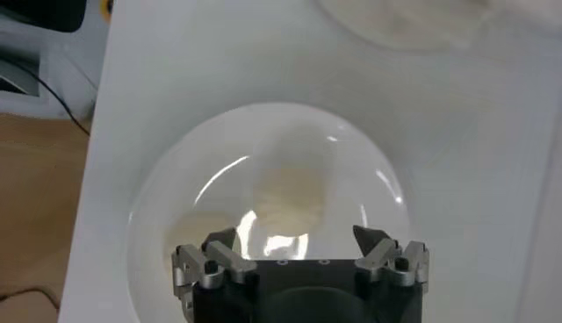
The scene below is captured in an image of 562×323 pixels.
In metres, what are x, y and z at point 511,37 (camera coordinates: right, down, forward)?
(0.306, -0.173, 0.383)

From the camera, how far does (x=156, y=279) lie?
305 mm

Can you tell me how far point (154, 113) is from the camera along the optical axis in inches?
11.82

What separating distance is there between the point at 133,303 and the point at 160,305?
0.027m

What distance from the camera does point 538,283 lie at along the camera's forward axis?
0.413m

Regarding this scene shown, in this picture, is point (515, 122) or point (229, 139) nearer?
point (229, 139)

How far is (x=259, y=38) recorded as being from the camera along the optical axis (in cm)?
31.7

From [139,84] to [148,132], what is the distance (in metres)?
0.050

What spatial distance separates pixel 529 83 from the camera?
39.3 cm

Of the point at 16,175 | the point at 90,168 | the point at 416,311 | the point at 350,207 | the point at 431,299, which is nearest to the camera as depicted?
the point at 416,311

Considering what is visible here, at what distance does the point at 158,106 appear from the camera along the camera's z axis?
301 millimetres

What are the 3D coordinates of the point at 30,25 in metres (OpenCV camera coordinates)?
(-0.609, -0.340, 0.691)

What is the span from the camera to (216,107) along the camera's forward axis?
1.025 ft

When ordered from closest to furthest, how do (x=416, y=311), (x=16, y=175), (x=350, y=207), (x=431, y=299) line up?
(x=416, y=311), (x=350, y=207), (x=431, y=299), (x=16, y=175)

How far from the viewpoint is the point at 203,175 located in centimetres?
30.7

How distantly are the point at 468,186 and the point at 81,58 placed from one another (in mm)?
888

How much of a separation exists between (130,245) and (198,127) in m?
0.142

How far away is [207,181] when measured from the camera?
0.309 meters

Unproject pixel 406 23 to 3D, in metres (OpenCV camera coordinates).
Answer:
(0.147, -0.172, 0.343)

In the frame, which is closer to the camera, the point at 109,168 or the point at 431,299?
the point at 109,168

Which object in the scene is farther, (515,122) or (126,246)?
(515,122)

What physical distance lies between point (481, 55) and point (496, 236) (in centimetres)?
24.7

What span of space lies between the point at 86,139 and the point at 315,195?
3.053 feet
